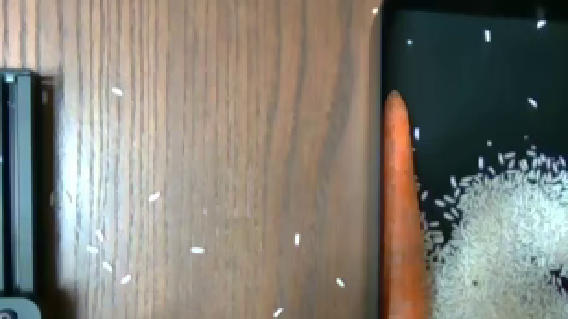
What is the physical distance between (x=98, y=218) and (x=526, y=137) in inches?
9.38

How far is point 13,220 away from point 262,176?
0.397 ft

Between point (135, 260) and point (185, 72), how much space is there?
99 mm

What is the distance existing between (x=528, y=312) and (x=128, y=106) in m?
0.250

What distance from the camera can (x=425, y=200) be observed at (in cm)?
32.8

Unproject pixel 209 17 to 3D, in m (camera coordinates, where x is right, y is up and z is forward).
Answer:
(-0.037, 0.071, 0.319)

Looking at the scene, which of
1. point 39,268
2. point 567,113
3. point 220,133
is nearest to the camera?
point 39,268

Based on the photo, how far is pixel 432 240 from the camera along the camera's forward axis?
32.8 centimetres

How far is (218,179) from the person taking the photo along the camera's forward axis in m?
0.317

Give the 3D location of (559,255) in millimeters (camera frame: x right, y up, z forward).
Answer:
(163, -56, 339)

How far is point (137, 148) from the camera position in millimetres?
311

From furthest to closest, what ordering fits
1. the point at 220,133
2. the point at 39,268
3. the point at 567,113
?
the point at 567,113 > the point at 220,133 > the point at 39,268

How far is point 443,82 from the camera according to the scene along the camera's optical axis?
0.332 m

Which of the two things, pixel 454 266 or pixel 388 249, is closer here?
pixel 388 249

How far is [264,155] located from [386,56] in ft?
0.279

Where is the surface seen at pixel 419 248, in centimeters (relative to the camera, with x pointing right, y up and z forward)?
(7.1, -4.6, 30.6)

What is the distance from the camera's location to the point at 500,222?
334 millimetres

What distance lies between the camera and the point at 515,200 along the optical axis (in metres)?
0.336

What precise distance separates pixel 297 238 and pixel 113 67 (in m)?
0.128

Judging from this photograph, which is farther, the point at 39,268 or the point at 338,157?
the point at 338,157

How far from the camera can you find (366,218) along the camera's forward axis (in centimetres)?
32.7

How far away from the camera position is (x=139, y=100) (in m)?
0.312
